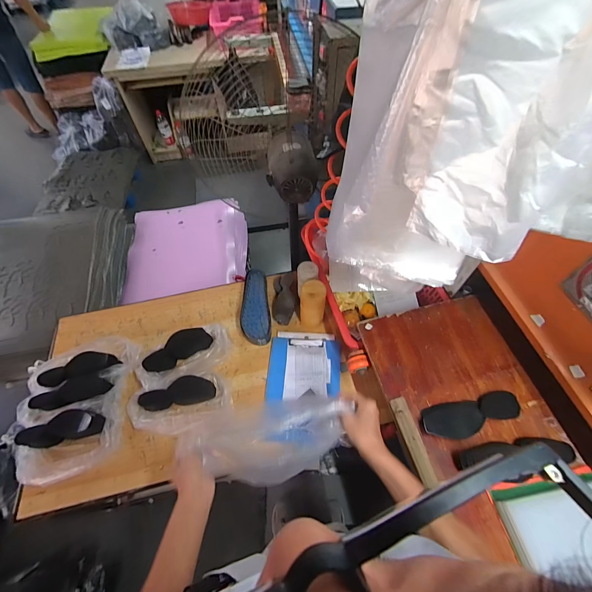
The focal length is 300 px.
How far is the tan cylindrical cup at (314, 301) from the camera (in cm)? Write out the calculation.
Opposite edges: (313, 278), (313, 330)
Actual span ≈ 16.8 cm
Apparent span = 330 − 278 = 52 px
Distance = focal length × actual span ÷ apparent span = 300 × 16.8 ÷ 52 = 96.9 cm
